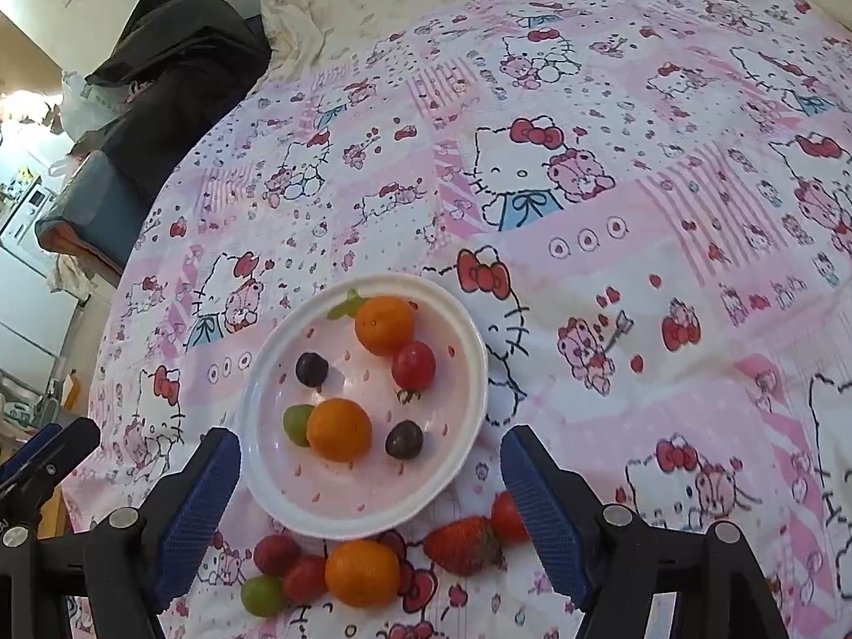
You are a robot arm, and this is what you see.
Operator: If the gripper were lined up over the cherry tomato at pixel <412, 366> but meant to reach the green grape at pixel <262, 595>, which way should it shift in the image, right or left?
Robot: left
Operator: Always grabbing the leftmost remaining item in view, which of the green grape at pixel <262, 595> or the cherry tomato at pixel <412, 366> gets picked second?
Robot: the cherry tomato
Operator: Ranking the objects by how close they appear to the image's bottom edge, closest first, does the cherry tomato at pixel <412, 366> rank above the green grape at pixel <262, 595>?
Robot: no
